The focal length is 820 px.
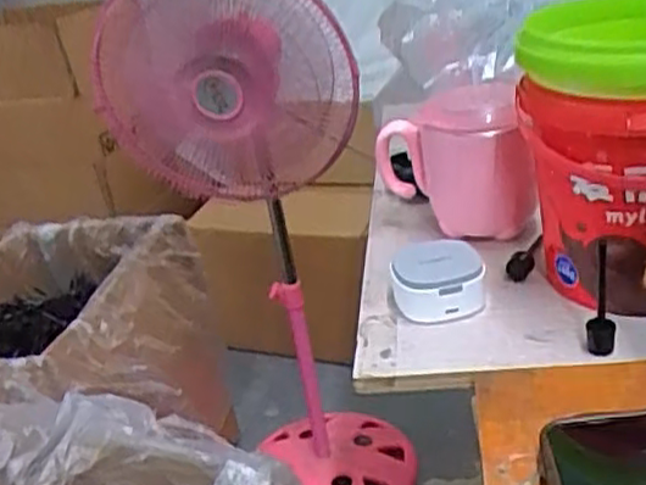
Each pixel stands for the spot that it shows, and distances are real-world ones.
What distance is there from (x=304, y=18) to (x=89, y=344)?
1.677ft

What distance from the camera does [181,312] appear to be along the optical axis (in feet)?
4.294

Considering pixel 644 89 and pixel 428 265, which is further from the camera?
pixel 428 265

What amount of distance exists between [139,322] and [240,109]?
1.248ft

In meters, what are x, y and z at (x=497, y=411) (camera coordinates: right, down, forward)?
(0.086, 0.083, 0.398)

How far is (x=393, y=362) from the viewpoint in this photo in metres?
0.443

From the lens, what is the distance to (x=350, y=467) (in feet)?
4.464

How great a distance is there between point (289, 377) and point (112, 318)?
1.889 feet

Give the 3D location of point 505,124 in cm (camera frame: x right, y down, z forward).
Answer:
(11.3, -7.3, 50.5)

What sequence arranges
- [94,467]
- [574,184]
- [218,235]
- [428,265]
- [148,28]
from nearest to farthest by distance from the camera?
[574,184]
[428,265]
[94,467]
[148,28]
[218,235]

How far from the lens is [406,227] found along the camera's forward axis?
0.602 m

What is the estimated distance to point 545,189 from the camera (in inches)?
17.74

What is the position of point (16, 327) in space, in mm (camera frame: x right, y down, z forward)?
(-474, 131, 1298)

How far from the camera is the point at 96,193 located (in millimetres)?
1739

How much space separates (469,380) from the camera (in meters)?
0.430

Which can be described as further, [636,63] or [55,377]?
[55,377]

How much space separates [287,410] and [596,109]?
4.225ft

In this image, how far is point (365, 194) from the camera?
5.343 ft

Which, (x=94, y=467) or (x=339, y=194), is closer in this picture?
(x=94, y=467)

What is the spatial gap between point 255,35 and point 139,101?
0.574 feet

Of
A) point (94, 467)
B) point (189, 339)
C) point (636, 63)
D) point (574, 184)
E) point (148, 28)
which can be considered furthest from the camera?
point (189, 339)

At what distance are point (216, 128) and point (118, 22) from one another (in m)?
0.176

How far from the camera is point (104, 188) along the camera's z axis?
5.672ft
